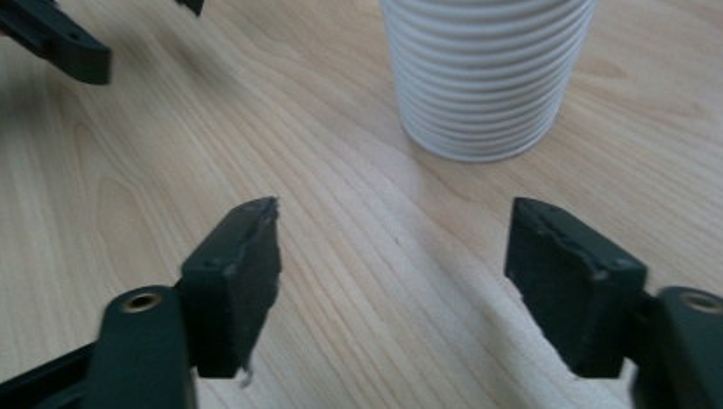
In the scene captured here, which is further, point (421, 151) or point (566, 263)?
point (421, 151)

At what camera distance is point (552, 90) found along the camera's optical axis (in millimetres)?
139

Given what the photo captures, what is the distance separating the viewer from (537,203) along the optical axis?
9.2 centimetres

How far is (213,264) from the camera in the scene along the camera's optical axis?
0.217 ft

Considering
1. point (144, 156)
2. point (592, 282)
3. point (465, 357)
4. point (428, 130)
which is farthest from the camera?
point (144, 156)

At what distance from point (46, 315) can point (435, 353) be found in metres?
0.175

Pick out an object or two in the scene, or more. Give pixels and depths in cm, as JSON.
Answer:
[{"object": "cup", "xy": [486, 72], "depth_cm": 12.2}]

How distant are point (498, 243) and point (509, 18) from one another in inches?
3.12

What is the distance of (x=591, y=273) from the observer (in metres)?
0.066

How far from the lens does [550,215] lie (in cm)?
8.5

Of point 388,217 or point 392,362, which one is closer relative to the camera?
point 392,362

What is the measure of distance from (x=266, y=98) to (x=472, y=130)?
12.0cm

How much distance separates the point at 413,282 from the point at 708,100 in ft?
0.474

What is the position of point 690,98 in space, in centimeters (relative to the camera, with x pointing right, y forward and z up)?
(13.8, 15.8, 4.4)

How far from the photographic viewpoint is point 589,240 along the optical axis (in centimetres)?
7.4

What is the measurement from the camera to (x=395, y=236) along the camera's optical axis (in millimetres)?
156

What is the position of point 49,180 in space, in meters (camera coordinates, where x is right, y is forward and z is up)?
(-0.180, 0.217, 0.014)

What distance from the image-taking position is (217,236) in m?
0.077
